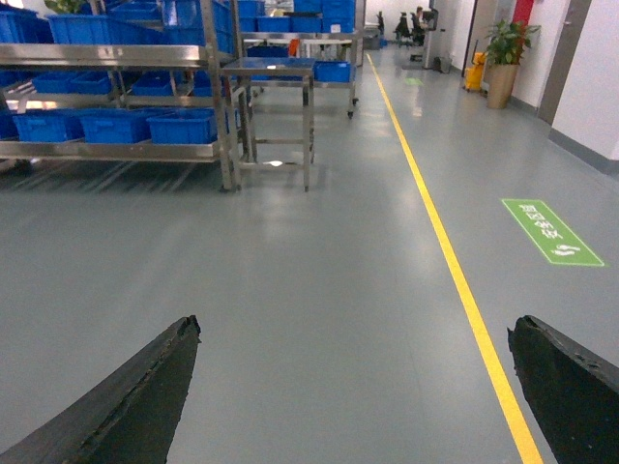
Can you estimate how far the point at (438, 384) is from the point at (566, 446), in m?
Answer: 1.340 m
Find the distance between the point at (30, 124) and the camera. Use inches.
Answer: 93.9 in
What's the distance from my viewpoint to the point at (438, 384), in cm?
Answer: 129.7 cm
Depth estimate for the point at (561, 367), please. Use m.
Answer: 0.082 m
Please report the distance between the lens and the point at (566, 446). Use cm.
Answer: 8.2 cm
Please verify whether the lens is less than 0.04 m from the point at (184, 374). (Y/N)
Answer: N
